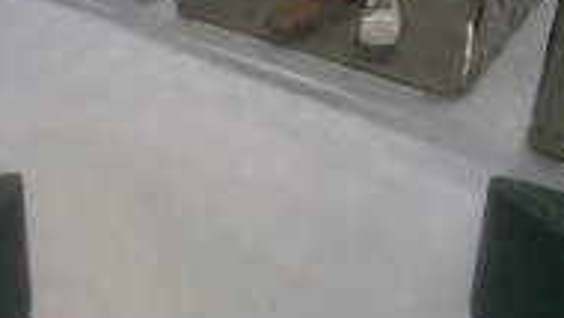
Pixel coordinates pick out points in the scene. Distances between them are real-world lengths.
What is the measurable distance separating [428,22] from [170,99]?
0.11 meters

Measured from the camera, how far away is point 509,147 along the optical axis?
241 millimetres

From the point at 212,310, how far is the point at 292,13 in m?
0.14

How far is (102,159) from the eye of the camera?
0.833ft

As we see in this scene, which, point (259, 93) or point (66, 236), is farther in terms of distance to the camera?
point (259, 93)

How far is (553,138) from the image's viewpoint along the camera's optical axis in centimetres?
23.0

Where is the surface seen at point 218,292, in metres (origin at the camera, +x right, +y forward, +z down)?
(-0.021, 0.206, 0.043)

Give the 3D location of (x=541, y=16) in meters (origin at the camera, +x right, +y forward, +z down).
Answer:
(0.110, 0.294, -0.061)

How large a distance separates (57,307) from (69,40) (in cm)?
16.2

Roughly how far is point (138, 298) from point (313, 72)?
0.416 ft

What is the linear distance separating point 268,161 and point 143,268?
63 mm

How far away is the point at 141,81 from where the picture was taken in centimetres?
28.8

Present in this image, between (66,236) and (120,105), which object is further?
(120,105)

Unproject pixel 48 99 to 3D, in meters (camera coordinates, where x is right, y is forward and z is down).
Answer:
(-0.107, 0.285, -0.027)

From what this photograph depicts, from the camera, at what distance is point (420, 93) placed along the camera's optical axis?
0.27m

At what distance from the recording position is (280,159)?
0.808 ft

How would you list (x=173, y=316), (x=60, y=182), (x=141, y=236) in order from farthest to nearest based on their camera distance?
(x=60, y=182) > (x=141, y=236) > (x=173, y=316)

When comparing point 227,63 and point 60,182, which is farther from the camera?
point 227,63

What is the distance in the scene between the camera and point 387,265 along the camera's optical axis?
0.21 meters

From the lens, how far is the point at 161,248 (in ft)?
0.72

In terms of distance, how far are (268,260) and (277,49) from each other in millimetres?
118

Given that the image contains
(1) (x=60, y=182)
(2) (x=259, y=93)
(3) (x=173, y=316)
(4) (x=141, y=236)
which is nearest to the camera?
(3) (x=173, y=316)

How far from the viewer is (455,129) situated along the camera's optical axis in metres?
0.25
